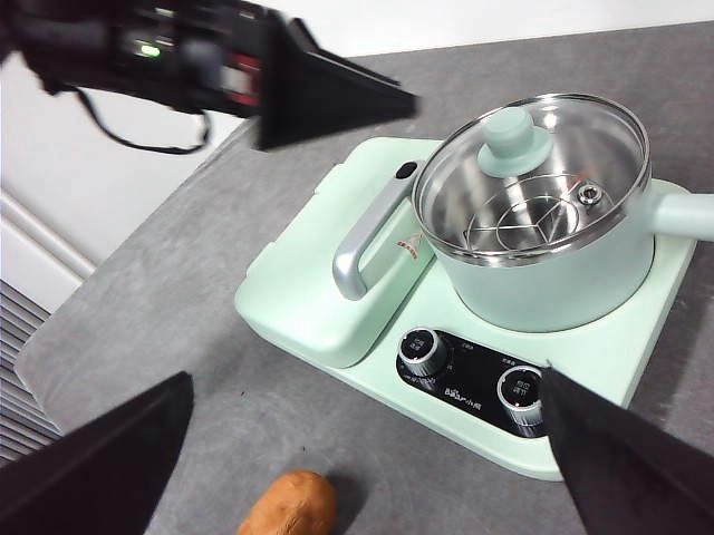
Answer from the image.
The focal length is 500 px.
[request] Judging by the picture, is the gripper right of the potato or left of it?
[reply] right
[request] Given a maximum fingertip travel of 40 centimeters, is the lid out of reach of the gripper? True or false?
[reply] false
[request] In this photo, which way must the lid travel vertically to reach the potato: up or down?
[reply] down
